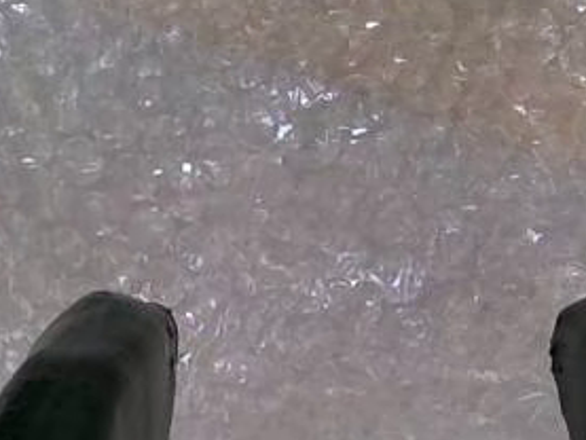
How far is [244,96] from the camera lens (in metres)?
0.146

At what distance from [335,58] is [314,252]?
34 mm

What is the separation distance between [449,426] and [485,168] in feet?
0.171

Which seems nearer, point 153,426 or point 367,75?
point 153,426

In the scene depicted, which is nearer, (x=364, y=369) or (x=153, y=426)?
(x=153, y=426)

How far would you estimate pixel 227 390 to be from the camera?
0.555 feet

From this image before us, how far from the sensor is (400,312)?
6.04 inches

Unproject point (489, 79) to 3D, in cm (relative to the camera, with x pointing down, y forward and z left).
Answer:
(-2.2, 13.5, -3.0)

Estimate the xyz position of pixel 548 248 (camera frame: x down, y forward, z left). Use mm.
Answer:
(5, 144, -43)

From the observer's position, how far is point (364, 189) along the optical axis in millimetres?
146

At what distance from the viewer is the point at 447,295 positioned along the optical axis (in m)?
0.150

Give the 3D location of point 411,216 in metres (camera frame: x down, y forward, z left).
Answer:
(0.000, 0.146, -0.020)

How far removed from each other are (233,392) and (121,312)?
0.081 meters

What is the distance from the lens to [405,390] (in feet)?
0.526

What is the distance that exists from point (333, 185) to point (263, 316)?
0.030 m

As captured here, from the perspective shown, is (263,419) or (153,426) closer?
(153,426)

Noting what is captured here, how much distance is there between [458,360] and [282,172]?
0.047 m

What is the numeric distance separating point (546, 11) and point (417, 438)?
8.2 centimetres

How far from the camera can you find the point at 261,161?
14.9 centimetres

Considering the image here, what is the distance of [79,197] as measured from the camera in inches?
6.34

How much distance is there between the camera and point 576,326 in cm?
9.4
